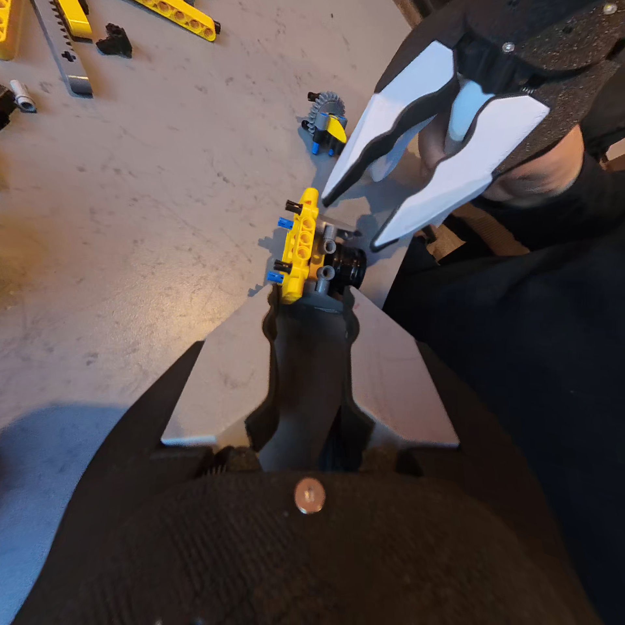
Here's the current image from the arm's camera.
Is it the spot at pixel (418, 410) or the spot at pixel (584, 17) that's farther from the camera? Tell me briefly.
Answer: Probably the spot at pixel (584, 17).
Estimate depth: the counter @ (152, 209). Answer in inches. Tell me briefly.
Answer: Depth: 5.1 inches.
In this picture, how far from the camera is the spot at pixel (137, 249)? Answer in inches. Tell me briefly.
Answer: Roughly 4.9 inches.
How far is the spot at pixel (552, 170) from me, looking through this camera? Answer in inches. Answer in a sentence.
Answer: The depth is 7.3 inches.
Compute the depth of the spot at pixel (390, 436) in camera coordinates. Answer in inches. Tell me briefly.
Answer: Roughly 2.5 inches from the viewpoint.
